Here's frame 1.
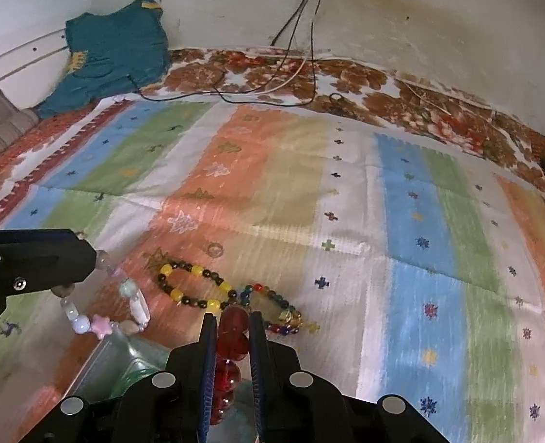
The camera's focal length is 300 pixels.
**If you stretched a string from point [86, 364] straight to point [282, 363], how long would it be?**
17.6 cm.

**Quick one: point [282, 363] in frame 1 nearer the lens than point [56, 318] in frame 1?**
Yes.

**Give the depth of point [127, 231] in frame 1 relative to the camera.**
35.8 cm.

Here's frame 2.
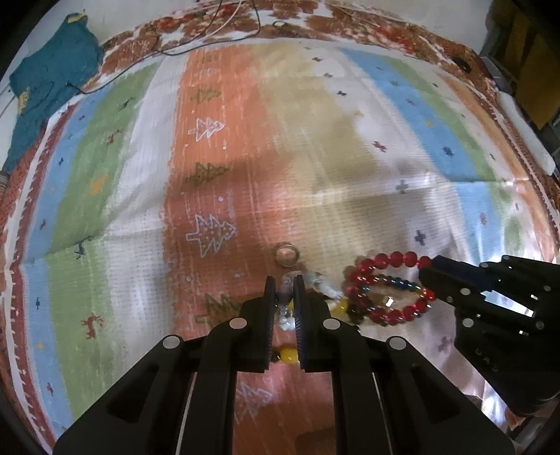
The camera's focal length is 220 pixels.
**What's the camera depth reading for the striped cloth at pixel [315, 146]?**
21.0 cm.

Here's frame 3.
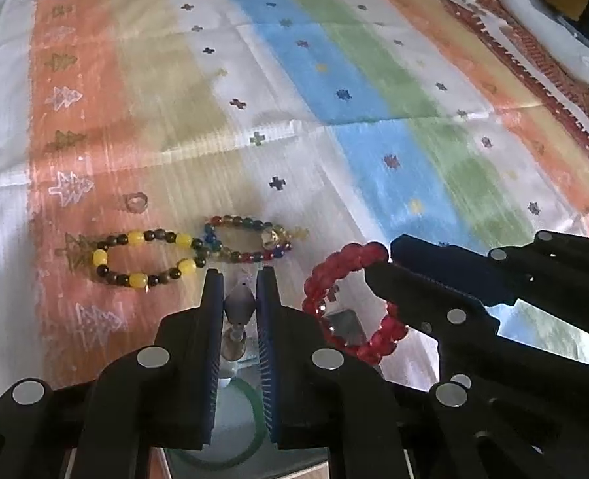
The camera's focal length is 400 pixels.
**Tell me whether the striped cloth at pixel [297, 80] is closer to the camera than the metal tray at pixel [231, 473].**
No.

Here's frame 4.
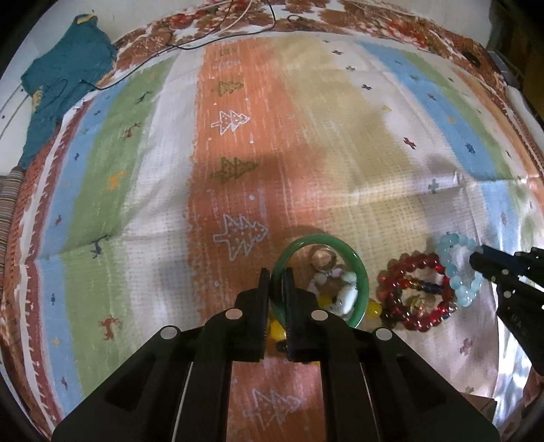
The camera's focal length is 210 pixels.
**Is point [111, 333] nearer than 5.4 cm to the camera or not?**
No.

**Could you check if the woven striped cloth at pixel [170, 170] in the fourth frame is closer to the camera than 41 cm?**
Yes.

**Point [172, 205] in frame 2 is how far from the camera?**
17.0 cm.

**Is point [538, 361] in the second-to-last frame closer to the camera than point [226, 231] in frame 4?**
Yes.

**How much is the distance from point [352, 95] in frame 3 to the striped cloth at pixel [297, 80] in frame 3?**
7.2 cm.

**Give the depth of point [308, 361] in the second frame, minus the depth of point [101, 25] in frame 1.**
-74.6 cm.

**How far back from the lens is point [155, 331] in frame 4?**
12.8 cm.

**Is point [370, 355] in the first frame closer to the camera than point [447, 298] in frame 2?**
No.

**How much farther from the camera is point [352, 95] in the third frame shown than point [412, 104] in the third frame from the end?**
21.0 cm.

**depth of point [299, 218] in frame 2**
18.0 cm.

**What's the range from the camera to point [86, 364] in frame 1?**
17.3 cm.

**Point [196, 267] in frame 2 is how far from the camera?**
15.7 cm.

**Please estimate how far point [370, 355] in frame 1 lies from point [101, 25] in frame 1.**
126.0 cm.

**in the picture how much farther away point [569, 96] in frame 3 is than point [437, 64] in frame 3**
10.2 cm.

